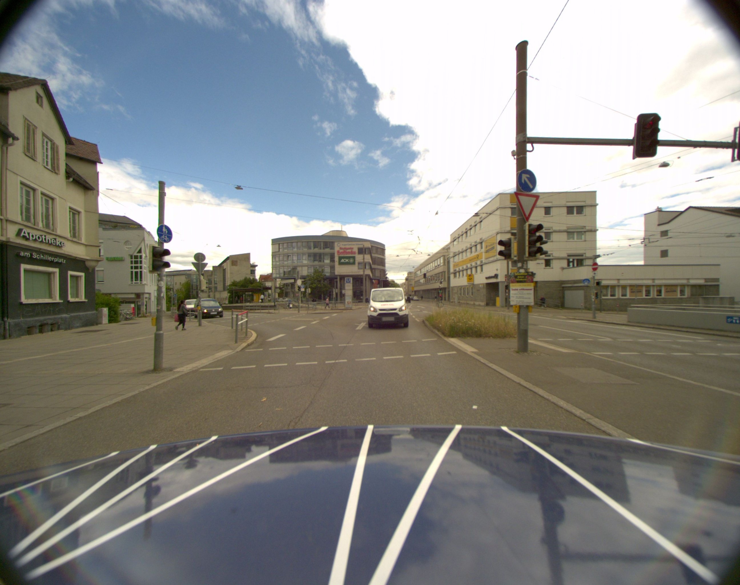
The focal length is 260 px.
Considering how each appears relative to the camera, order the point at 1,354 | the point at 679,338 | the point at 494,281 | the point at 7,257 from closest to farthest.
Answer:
1. the point at 1,354
2. the point at 679,338
3. the point at 7,257
4. the point at 494,281

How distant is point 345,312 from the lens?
82.2ft

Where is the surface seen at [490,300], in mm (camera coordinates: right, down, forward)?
(17820, 709, 38857)

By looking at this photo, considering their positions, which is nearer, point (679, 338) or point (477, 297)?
point (679, 338)

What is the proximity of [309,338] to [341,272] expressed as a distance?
170 ft

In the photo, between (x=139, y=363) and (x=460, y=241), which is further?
(x=460, y=241)

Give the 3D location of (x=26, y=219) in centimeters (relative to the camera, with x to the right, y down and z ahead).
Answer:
(-1647, -363, 1240)

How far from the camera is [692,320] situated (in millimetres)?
12241

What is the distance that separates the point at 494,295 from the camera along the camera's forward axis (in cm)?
3893

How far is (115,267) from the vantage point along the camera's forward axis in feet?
99.0

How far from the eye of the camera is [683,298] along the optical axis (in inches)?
1203

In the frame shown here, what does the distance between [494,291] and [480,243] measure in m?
8.12

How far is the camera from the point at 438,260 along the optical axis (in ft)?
235

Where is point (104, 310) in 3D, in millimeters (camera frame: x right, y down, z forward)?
(-19565, 1125, 19059)

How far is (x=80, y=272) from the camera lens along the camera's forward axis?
637 inches

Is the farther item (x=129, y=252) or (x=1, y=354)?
(x=129, y=252)

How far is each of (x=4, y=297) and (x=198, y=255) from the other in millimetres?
7382

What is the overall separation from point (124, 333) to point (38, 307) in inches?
140

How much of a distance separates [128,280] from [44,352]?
2741cm

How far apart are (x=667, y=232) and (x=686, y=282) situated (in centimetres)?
1507

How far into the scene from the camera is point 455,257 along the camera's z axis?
55908 millimetres

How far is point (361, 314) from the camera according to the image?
22.5m

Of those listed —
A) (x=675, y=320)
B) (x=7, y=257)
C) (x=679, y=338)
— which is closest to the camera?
(x=679, y=338)
